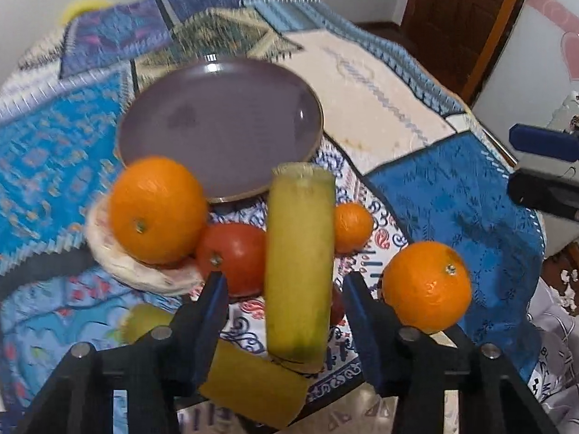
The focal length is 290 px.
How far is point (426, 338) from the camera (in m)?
0.070
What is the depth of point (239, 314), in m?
0.173
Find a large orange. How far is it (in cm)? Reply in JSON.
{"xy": [158, 209], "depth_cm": 15.0}
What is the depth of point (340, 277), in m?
0.189
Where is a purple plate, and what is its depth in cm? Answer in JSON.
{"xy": [219, 124], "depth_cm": 26.0}
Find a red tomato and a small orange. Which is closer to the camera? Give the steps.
Red tomato: pixel (232, 255), depth ≈ 16.1 cm
Small orange: pixel (353, 226), depth ≈ 18.5 cm
Comparison: 16.1 < 18.5
Closer: red tomato
